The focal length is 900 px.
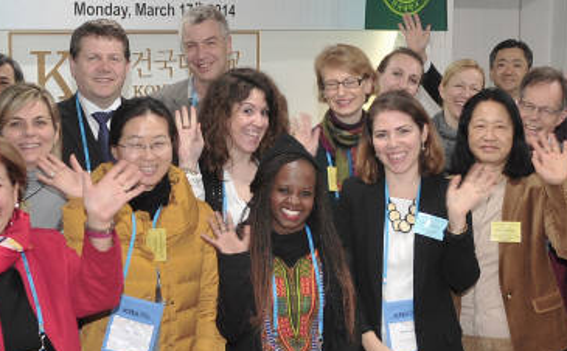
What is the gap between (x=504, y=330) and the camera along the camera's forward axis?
314 cm

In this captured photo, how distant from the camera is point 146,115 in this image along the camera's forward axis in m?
2.69

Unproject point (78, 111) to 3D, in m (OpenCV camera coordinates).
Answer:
(-0.80, -0.25, 3.49)

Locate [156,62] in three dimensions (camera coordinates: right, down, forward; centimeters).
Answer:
(-83, -73, 585)

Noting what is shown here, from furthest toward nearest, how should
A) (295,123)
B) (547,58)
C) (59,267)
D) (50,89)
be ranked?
1. (547,58)
2. (50,89)
3. (295,123)
4. (59,267)

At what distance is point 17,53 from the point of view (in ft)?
17.5

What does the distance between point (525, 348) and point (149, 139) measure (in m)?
1.47

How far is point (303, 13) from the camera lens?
6494 mm

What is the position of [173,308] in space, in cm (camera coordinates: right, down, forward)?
(-32, 39, 262)

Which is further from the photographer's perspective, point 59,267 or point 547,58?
point 547,58

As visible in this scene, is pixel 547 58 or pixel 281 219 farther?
pixel 547 58

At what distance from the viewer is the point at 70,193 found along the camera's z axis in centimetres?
267

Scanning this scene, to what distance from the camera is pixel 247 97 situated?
10.4 feet

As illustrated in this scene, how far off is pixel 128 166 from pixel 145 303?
406mm

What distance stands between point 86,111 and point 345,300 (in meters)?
1.39

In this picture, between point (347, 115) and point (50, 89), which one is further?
point (50, 89)

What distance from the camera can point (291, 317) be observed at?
8.82 feet

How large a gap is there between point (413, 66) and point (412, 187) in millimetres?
1661

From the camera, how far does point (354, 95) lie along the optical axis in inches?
148

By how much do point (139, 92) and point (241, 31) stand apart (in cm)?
90

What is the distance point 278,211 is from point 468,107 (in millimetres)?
893

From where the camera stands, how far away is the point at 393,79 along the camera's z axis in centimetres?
451

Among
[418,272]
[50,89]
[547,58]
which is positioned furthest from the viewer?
[547,58]
